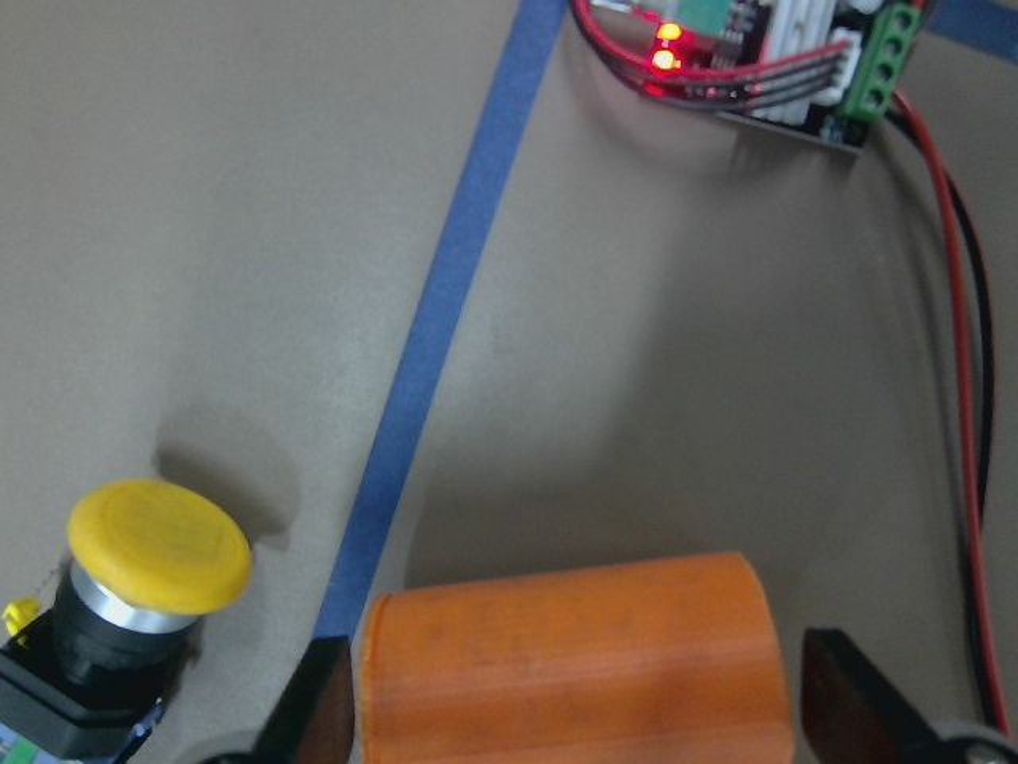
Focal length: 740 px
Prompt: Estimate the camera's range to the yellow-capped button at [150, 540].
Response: 153mm

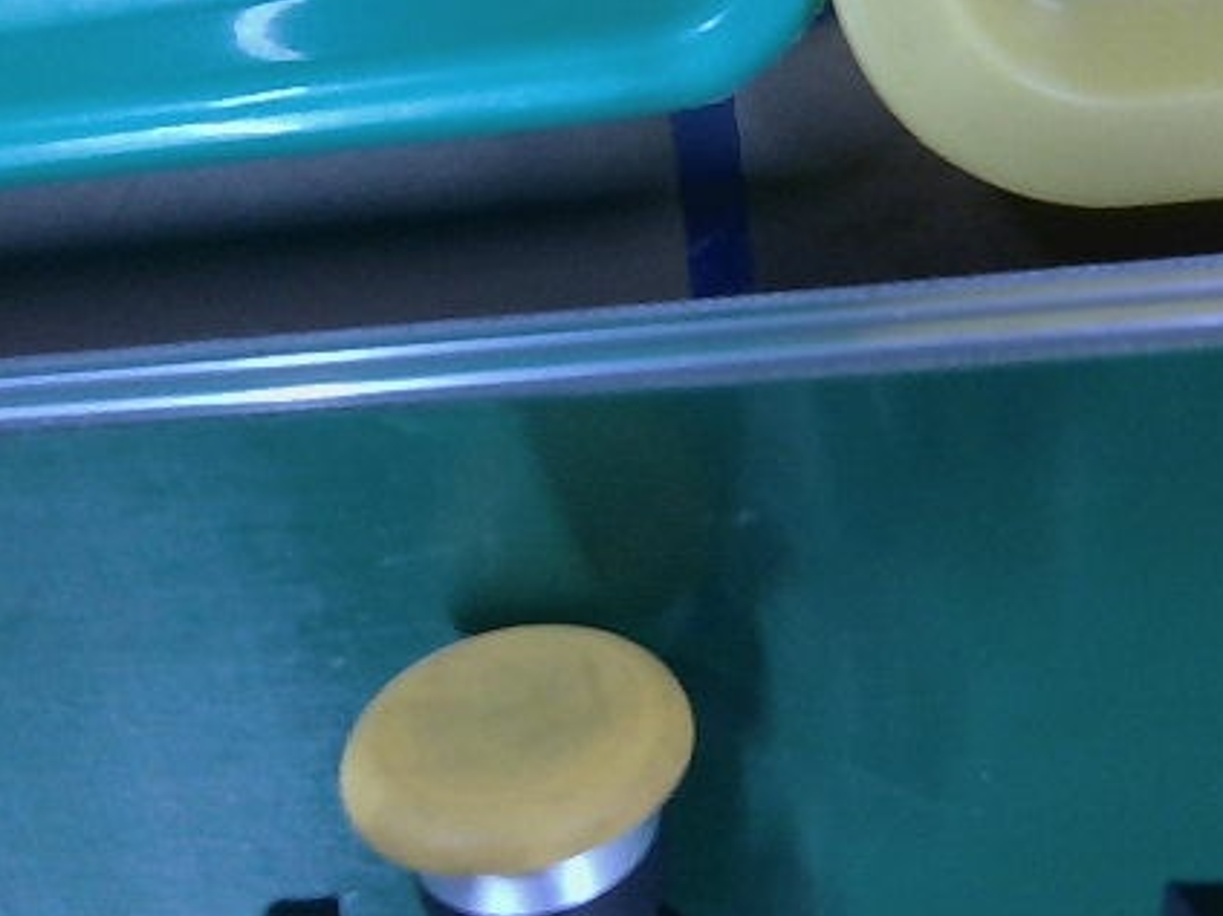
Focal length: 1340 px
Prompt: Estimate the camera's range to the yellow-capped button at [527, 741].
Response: 145mm

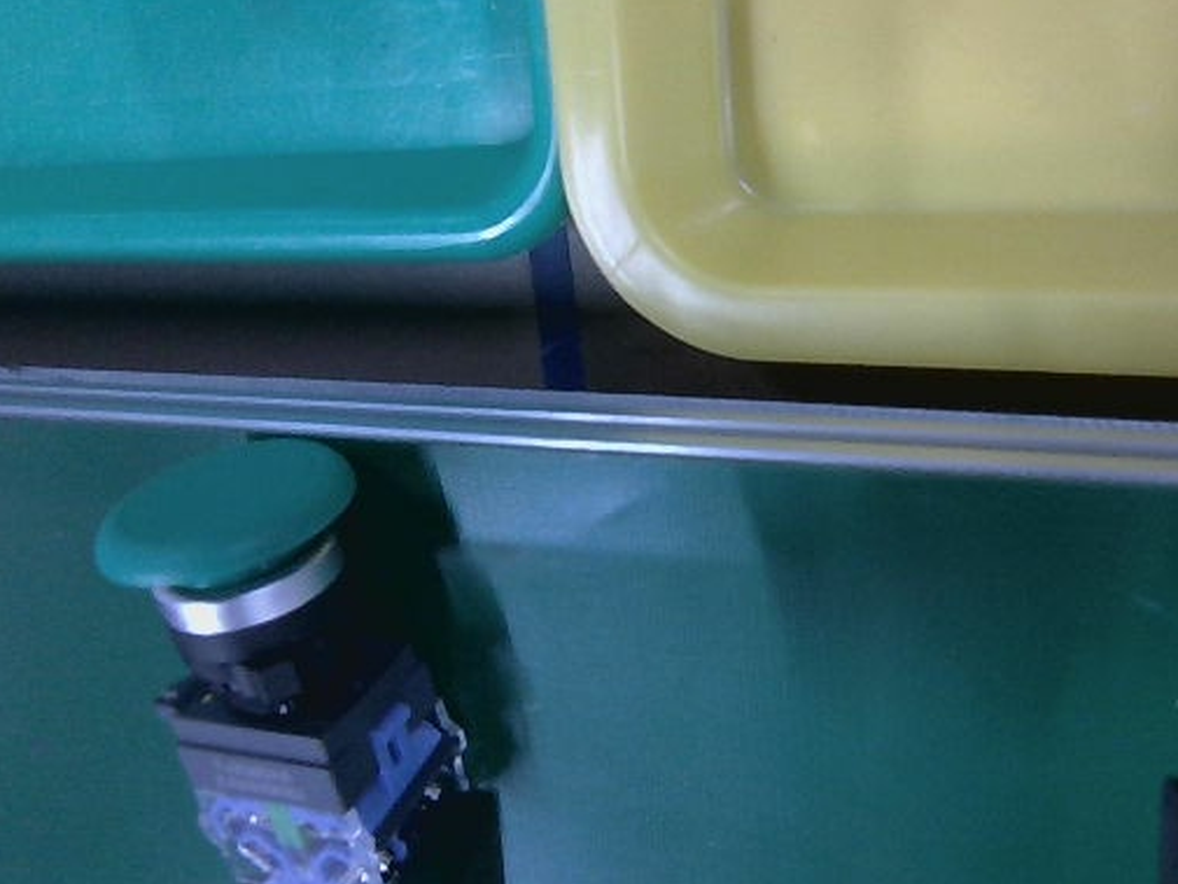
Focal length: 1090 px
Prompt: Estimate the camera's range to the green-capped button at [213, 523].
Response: 184mm

